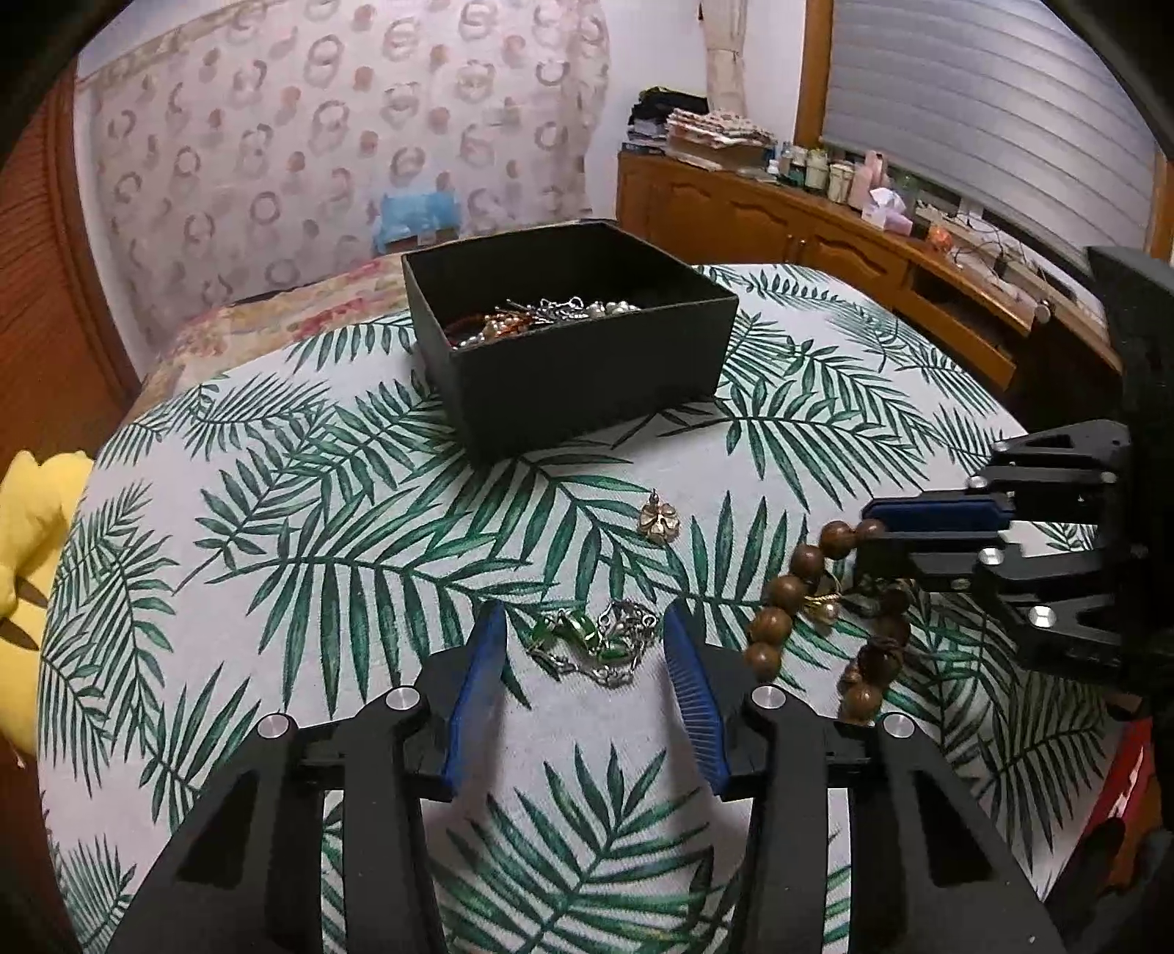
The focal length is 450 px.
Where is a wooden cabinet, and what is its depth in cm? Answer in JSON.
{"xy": [844, 228], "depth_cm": 98.3}
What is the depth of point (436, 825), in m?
0.10
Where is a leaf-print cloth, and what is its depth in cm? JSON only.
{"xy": [294, 529], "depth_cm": 15.8}
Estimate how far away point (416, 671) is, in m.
0.13
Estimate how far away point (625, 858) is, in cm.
9.3
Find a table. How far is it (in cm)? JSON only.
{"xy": [612, 783], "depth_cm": 10.8}
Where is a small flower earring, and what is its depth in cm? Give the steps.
Position in the image: (659, 518)
Edges: (641, 507), (676, 537)
Apparent span = √((676 - 641)² + (537 - 507)²) = 46 px
Actual span ≈ 1.7 cm
Depth = focal length · actual span / apparent span = 450 · 1.7 / 46 = 16.6 cm
